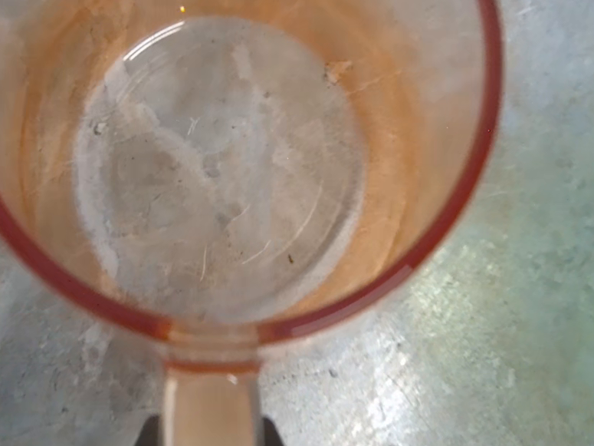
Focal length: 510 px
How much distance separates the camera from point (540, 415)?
6.7 inches
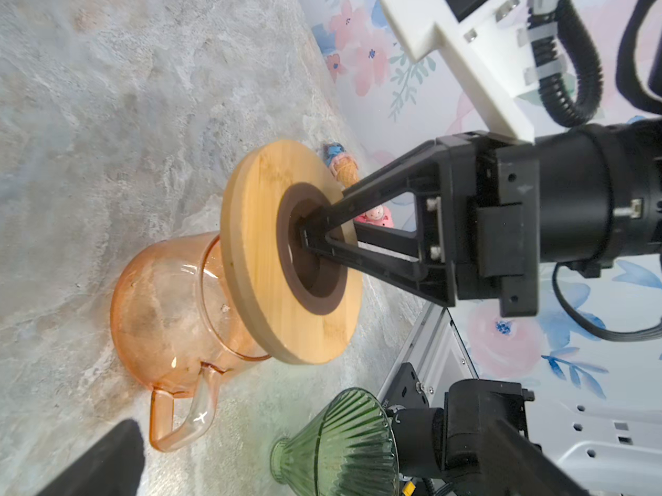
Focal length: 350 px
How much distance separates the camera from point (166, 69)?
12.2 inches
